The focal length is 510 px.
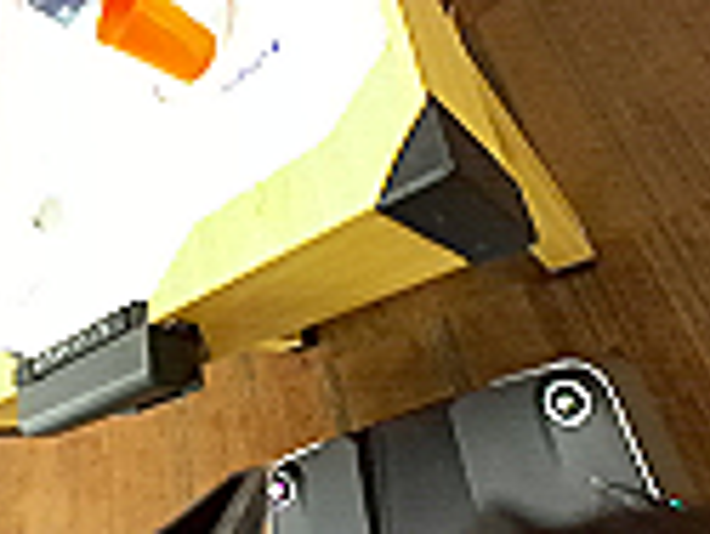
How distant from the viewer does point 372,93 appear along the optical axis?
308 millimetres

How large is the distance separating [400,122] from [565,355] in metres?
0.793

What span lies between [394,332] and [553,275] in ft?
1.236

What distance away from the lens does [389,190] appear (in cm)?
28.4

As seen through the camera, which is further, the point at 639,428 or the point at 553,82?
the point at 553,82

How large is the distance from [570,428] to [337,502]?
40.7 centimetres

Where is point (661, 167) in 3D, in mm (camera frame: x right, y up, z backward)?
(548, 178, -920)

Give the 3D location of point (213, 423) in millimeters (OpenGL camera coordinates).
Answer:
(-417, -460, -1505)

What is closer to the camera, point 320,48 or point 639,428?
point 320,48

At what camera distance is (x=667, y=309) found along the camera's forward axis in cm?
86.9

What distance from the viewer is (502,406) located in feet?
2.379

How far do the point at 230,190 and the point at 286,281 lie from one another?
3.20 inches

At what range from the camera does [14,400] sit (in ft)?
1.793

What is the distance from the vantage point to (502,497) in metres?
0.680

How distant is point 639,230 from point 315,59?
784 millimetres

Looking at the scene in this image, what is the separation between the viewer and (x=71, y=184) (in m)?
0.551

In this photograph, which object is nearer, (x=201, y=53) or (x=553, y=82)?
(x=201, y=53)

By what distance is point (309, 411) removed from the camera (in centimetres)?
129.3

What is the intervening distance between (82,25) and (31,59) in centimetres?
14.1

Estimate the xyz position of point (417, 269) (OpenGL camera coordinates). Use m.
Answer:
(0.045, -0.002, -0.371)

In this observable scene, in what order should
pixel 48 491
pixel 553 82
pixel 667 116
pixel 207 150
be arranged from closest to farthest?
pixel 207 150 < pixel 667 116 < pixel 553 82 < pixel 48 491

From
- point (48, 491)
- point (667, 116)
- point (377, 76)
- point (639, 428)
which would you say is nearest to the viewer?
point (377, 76)

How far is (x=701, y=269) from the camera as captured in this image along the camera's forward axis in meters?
0.853
